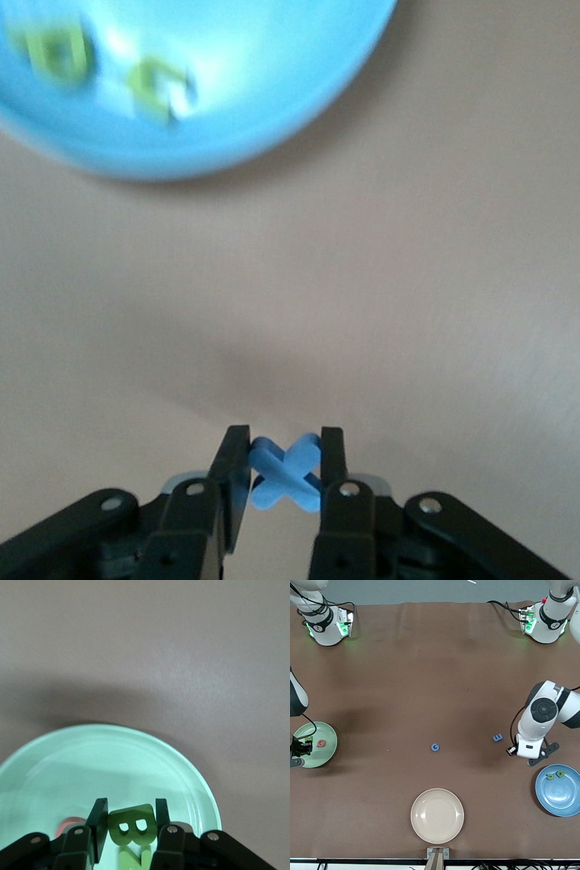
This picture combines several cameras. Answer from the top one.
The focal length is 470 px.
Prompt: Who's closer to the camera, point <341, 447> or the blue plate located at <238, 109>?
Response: Point <341, 447>.

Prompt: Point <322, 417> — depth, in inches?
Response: 8.0 in.

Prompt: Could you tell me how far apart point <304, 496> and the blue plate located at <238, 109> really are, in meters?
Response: 0.147 m.

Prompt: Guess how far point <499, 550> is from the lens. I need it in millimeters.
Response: 92 mm.

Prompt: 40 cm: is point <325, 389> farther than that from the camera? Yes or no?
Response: No.

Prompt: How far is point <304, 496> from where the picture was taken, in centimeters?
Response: 15.1 cm.

